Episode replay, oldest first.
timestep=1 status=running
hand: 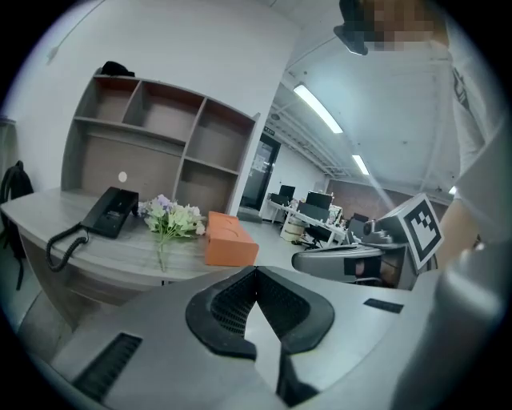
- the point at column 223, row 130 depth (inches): 22.4
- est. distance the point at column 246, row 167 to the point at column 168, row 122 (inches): 18.6
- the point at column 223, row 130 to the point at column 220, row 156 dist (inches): 5.7
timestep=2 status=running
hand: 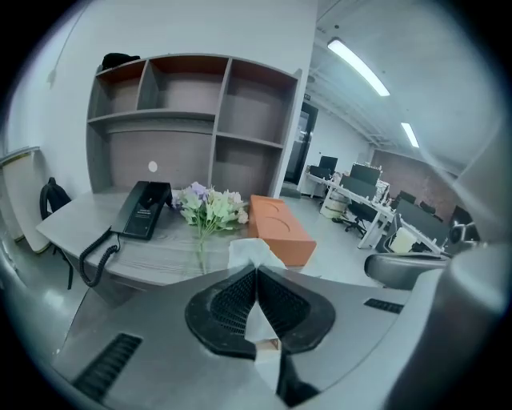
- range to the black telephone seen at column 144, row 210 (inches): 10.2
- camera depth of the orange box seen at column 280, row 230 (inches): 10.7
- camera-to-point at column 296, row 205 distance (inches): 113.1
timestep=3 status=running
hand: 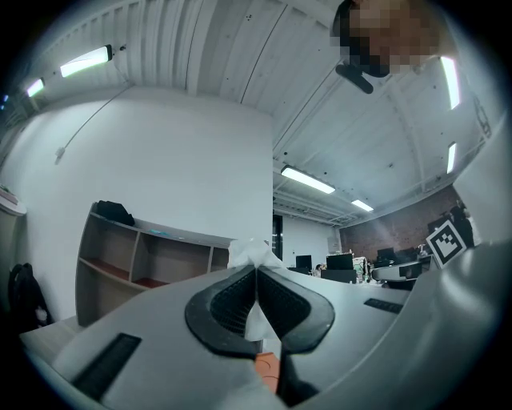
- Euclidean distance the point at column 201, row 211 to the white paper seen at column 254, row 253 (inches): 22.7
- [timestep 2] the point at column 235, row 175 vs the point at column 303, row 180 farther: point at column 303, row 180
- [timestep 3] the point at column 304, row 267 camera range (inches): 106.1
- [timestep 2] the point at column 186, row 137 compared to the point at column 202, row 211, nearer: point at column 202, row 211
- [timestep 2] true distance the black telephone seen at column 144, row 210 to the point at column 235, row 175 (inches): 15.4
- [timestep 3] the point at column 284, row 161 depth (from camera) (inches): 82.0
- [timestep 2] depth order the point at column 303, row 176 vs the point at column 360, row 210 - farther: point at column 303, row 176
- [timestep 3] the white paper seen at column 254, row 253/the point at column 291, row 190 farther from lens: point at column 291, row 190
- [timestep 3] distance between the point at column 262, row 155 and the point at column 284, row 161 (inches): 50.2
